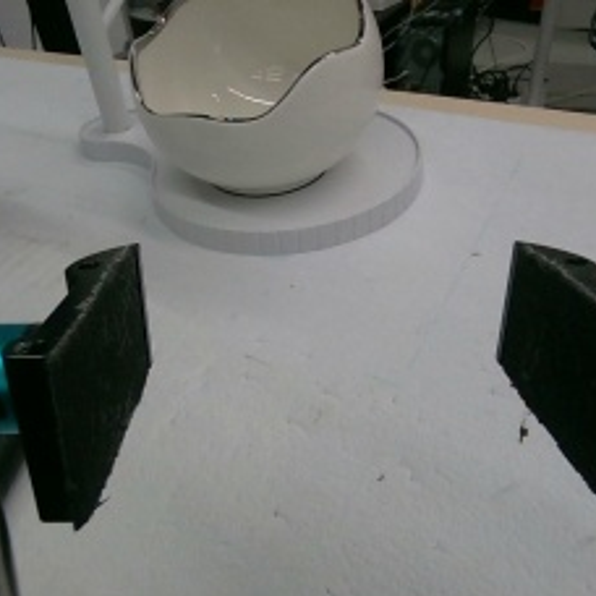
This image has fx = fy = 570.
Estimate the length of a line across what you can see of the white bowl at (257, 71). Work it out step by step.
Actual size ≈ 12.5 cm
Opposite edges: (139, 98), (377, 98)
Size in pixels = 377 − 139 = 238 px
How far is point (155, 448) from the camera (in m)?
0.217
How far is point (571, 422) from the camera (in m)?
0.090
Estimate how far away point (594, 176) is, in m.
0.328
